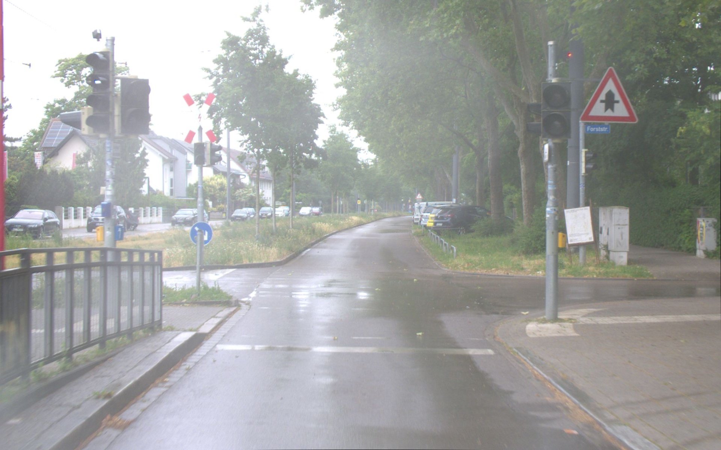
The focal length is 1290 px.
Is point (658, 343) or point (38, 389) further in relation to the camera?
point (658, 343)

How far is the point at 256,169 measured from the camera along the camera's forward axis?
105 ft

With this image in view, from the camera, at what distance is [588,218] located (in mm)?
31322

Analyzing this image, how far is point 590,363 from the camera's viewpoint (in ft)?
41.0

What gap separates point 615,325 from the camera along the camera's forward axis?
1622cm

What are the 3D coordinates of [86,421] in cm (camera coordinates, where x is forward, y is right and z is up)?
(818, -173, -127)

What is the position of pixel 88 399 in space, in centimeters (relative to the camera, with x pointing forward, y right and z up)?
(903, -189, -125)

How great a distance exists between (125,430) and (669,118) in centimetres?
3231

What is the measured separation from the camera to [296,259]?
3458 centimetres

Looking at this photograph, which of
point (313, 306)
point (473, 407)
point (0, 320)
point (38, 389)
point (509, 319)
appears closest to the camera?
point (0, 320)

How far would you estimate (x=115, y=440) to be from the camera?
8137mm

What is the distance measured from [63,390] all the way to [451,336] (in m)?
6.59

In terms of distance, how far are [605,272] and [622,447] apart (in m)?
21.7

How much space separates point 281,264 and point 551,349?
1857cm

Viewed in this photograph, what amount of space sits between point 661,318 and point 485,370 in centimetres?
571

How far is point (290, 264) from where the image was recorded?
31833mm

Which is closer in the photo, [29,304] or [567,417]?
[29,304]

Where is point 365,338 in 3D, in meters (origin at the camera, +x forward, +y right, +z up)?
(15.02, 0.08, -1.37)

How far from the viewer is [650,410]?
971 cm

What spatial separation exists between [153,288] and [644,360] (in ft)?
17.4

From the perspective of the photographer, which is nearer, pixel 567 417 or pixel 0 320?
pixel 0 320

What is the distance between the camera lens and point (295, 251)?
3649 centimetres

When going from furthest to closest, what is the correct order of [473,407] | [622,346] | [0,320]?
[622,346] > [473,407] > [0,320]
